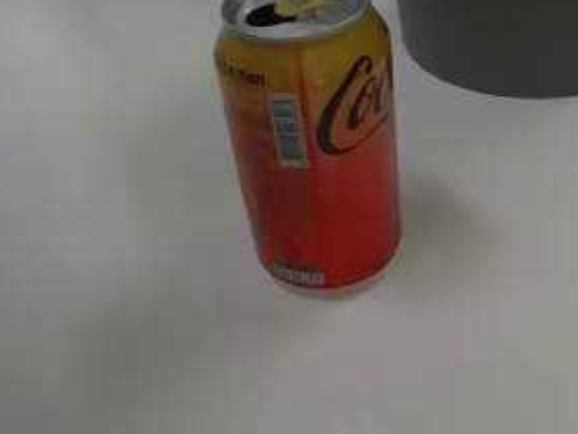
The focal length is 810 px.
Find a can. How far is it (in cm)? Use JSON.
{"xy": [305, 83], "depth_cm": 27.7}
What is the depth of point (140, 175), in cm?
42.5
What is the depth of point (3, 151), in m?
0.446
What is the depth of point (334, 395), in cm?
31.1
